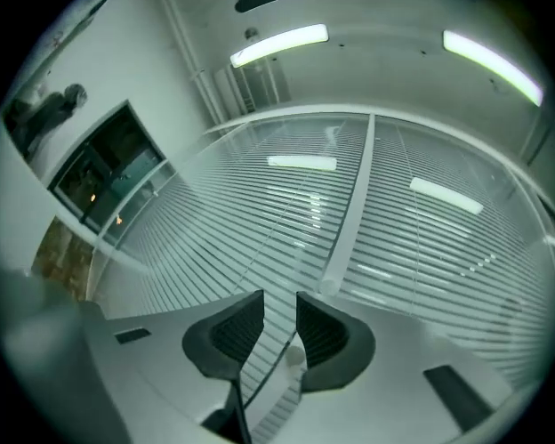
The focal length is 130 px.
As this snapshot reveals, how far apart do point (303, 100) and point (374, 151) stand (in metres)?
1.781

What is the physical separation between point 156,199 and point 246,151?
66.8 cm

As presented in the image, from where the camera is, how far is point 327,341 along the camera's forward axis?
0.066 m

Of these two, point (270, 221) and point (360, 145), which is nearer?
point (270, 221)

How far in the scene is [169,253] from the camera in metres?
0.384

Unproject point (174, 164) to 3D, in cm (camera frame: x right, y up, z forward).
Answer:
(-102.7, 58.2, 109.5)

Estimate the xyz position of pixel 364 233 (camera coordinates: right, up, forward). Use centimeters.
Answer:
(18.3, -2.4, 25.4)

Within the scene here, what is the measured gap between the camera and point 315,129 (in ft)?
2.260

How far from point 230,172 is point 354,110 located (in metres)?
0.986

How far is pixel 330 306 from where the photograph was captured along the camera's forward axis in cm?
7.5

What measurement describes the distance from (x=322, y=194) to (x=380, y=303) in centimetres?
29.6

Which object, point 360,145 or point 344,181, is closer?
point 344,181

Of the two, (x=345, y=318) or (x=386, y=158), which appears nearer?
(x=345, y=318)

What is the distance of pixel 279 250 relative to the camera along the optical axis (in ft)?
0.987

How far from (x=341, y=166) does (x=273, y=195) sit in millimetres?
258

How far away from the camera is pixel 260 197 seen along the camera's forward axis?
425mm

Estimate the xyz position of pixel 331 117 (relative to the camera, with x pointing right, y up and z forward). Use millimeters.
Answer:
(392, 771, 800)

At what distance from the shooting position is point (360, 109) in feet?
2.407

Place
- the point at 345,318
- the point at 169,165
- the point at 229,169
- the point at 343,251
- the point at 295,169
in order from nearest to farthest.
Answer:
the point at 345,318, the point at 343,251, the point at 295,169, the point at 229,169, the point at 169,165

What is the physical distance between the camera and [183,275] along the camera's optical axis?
12.59 inches

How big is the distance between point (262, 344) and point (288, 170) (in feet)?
1.678

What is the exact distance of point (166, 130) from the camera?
1517 mm

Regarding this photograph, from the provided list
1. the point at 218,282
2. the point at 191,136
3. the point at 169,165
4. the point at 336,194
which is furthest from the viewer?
the point at 191,136
